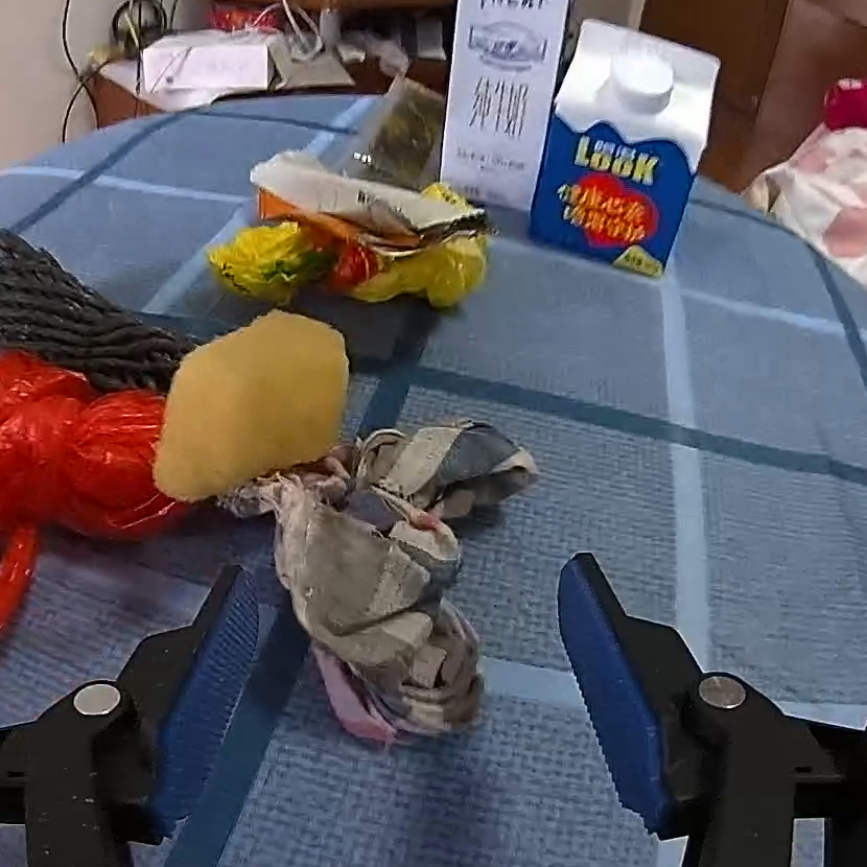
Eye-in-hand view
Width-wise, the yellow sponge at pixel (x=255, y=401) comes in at 4.1 cm.
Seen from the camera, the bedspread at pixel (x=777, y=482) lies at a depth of 20.3 cm.
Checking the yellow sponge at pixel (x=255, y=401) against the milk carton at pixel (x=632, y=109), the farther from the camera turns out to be the milk carton.
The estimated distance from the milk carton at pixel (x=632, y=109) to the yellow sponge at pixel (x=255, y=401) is 23.0 cm.
